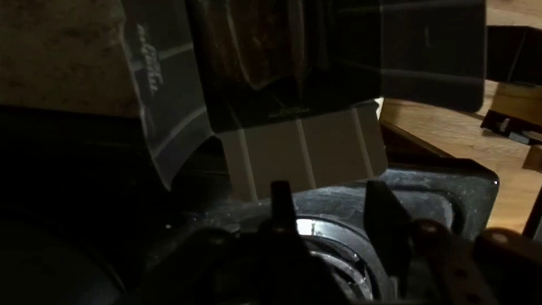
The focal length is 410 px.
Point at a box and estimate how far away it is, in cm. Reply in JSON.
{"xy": [270, 40], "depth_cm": 25.6}
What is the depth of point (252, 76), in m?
0.258
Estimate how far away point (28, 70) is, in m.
0.293
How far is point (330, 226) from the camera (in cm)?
32.0
